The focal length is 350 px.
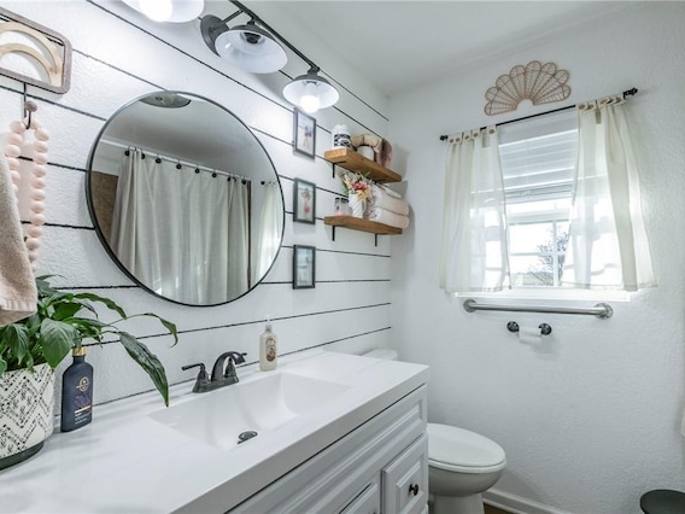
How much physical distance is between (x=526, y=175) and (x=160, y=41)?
1850mm

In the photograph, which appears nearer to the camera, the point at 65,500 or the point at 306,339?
the point at 65,500

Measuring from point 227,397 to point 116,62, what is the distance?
1.11 meters

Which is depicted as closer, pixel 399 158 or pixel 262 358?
pixel 262 358

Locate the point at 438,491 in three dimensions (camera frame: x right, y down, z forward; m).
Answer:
(0.45, 1.10, 1.63)

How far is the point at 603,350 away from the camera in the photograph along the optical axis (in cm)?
170

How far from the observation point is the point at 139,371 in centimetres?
107

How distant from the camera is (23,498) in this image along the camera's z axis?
59 cm

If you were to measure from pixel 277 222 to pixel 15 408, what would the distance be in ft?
3.44

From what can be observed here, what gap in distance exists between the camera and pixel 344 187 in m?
1.96

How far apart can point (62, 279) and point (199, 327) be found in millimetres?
446

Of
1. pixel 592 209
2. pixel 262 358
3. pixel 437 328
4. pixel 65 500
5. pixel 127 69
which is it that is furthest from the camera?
pixel 437 328

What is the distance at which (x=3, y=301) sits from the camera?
572 millimetres

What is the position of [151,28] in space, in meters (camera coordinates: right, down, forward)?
(-0.62, -0.75, 1.14)

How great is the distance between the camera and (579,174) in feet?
5.69

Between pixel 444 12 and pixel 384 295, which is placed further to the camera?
pixel 384 295

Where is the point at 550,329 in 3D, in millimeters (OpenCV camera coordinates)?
(1082, 381, 1808)

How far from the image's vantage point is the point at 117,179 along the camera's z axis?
3.41 ft

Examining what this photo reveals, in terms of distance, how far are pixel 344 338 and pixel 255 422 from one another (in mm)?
819

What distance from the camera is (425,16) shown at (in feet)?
5.62

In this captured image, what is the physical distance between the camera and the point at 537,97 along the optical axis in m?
1.92

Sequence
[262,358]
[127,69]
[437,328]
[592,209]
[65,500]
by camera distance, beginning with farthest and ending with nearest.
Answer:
[437,328] → [592,209] → [262,358] → [127,69] → [65,500]

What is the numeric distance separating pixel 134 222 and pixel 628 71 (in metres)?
2.27
